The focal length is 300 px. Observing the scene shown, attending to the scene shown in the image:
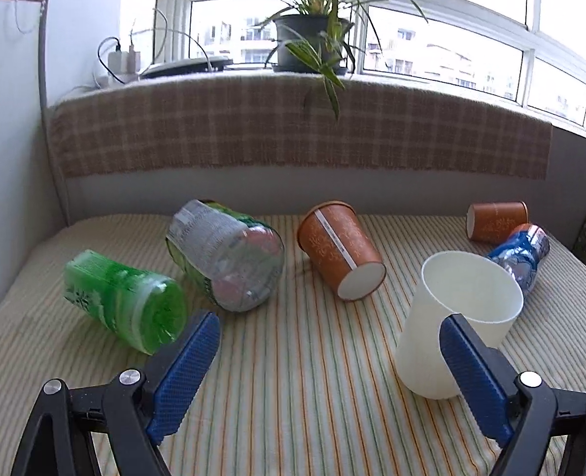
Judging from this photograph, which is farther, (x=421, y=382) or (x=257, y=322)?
(x=257, y=322)

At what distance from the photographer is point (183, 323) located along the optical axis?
0.786ft

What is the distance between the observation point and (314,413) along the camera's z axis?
0.19m

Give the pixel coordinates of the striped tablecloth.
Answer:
(306,395)

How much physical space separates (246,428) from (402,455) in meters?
0.11

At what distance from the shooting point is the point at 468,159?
0.44 metres

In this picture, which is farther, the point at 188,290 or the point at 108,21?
the point at 108,21

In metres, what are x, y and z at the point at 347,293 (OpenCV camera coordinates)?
(0.050, 0.052, 0.276)

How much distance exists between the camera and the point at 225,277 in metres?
0.24

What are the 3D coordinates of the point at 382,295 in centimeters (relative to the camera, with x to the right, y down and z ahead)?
(9.0, 5.8, 29.3)

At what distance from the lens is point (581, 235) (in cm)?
55.1

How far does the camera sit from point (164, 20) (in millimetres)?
821

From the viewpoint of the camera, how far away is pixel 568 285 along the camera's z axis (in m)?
0.29

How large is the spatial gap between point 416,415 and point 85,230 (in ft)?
1.55

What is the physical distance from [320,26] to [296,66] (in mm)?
88

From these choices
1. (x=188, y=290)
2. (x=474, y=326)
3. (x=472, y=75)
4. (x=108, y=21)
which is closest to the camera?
(x=474, y=326)

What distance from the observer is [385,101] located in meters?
0.39

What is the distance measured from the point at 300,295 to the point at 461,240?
25.3 centimetres
